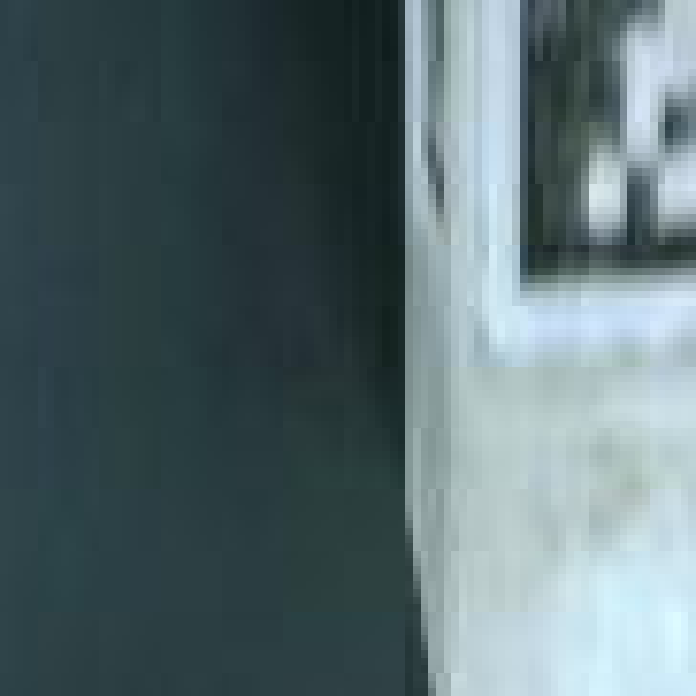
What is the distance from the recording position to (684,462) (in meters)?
0.09

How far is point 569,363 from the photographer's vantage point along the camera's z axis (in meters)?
0.08

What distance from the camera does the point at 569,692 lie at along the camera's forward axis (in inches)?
3.45

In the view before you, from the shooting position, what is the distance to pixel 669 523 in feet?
0.28

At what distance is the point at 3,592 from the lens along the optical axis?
0.12m

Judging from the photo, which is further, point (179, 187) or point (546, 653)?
point (179, 187)

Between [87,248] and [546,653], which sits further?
[87,248]

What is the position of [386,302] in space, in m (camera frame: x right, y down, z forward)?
(0.004, -0.002, 0.114)

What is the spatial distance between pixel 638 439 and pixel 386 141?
0.113 feet

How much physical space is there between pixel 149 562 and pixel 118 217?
0.75 inches

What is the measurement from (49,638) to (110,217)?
2.4 centimetres

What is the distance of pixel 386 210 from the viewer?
112mm

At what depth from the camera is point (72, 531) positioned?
116 millimetres

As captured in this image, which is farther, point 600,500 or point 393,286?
point 393,286

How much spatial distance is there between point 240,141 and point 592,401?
4.0 centimetres

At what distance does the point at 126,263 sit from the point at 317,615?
1.05 inches

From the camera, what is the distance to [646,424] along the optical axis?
0.279ft

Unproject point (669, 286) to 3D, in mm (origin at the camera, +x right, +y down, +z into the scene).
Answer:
(23, -2, 84)

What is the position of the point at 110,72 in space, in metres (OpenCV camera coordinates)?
(-0.021, -0.014, 0.109)

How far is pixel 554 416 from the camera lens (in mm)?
85
